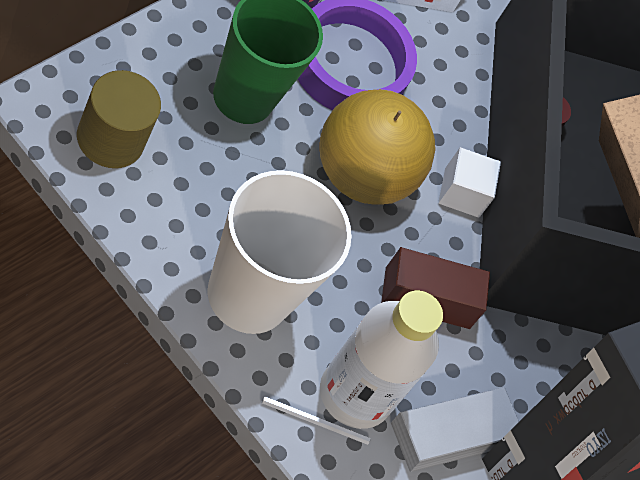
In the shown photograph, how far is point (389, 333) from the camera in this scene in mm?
1222

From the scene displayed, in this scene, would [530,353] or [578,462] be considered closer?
[578,462]

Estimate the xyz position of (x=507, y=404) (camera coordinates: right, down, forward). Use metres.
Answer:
(0.132, 0.116, 1.329)

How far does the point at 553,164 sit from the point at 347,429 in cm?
23.3

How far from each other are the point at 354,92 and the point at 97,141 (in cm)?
20.7

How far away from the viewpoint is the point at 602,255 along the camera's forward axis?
131.2cm

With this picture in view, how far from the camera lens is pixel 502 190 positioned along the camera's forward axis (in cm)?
139.5

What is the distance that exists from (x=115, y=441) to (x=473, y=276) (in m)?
0.890

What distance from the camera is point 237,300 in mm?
1275

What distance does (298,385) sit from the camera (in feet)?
4.298

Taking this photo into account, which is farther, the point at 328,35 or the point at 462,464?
the point at 328,35

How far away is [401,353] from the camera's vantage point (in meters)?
1.224

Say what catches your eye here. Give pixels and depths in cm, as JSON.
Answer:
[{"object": "cube", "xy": [469, 182], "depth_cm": 139.6}]

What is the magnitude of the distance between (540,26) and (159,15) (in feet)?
0.936

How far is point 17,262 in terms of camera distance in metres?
2.222

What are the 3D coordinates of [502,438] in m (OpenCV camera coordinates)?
(0.125, 0.136, 1.294)

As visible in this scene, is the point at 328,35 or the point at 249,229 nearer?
the point at 249,229

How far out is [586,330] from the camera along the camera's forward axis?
140.5 centimetres
